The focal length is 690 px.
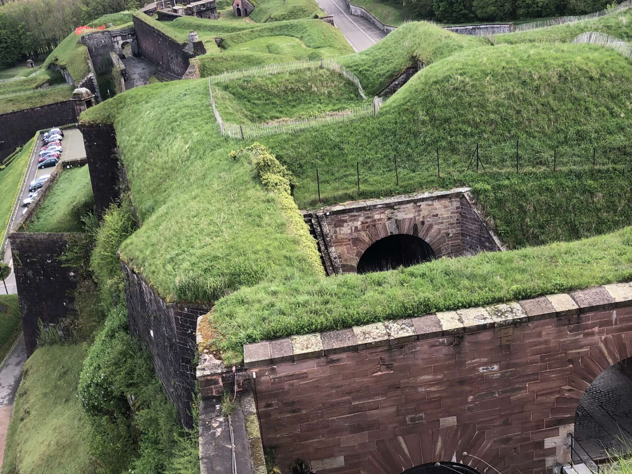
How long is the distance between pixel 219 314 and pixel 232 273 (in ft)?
6.76

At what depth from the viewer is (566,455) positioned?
11.9 m

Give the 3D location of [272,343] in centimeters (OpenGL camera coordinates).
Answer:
(-66, -164, -1083)

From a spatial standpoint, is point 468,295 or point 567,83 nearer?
point 468,295

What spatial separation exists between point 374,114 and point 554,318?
13.0 meters

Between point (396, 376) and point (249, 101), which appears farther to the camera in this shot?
point (249, 101)

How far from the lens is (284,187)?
1841 cm

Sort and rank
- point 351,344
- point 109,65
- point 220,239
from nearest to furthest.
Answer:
point 351,344, point 220,239, point 109,65

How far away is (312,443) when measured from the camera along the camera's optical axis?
11.1 m

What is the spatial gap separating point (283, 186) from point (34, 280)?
49.3 feet

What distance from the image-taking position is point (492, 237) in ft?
59.5

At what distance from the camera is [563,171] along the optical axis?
19344mm

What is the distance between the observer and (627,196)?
18.7 meters

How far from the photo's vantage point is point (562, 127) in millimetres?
20552

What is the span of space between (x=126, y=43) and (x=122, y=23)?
468 inches

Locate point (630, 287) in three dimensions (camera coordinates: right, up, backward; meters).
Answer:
(5.20, -0.83, -11.25)

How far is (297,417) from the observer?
1085 centimetres

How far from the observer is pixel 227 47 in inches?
1756

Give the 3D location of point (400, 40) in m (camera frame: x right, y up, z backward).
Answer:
(3.79, 8.81, -30.76)

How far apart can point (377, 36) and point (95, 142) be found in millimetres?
37893

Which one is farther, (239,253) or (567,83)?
(567,83)

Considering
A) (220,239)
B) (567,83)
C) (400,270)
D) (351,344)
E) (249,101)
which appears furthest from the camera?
(249,101)

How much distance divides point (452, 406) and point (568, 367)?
2.03 m
